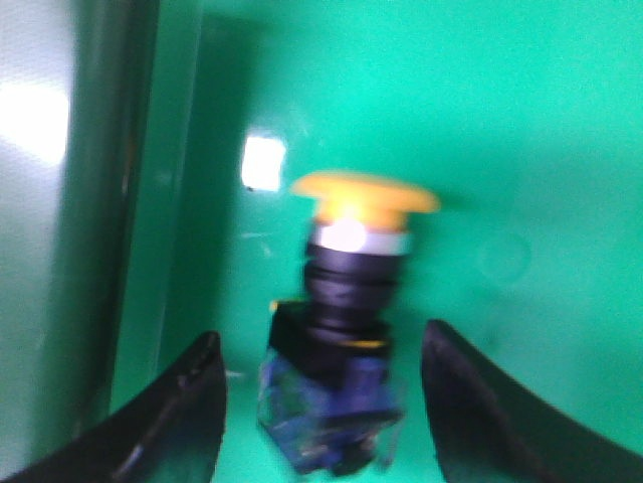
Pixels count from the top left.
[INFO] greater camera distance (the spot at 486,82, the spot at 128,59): The spot at 486,82
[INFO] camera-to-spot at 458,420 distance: 9.1 cm
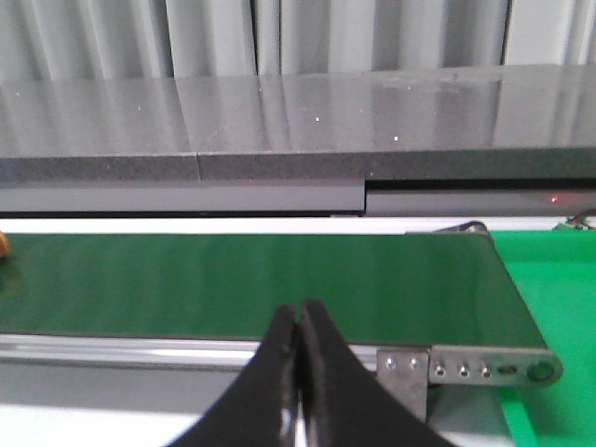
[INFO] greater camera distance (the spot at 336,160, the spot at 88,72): The spot at 88,72
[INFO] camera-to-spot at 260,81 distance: 107.4 cm
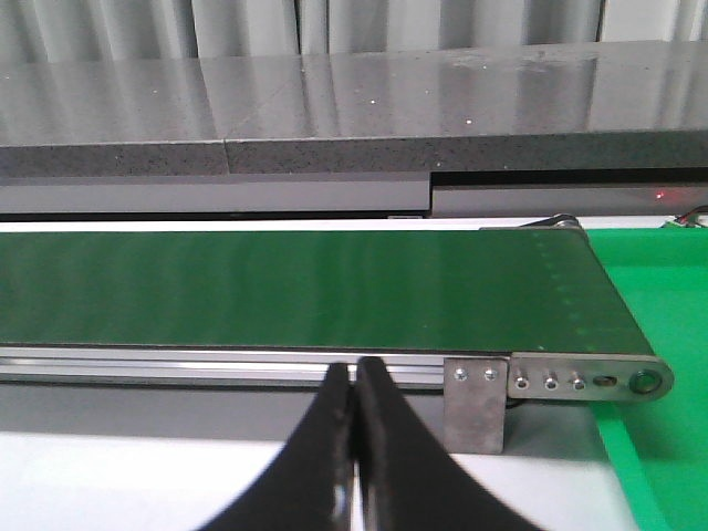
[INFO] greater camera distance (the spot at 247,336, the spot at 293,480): The spot at 247,336
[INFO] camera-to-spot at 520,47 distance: 105.9 cm
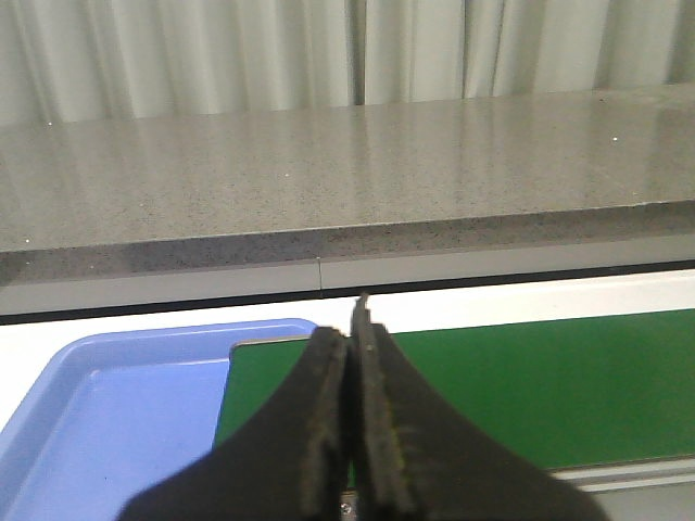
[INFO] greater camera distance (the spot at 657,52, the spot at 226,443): The spot at 657,52
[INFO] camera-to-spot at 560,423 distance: 35.9 cm
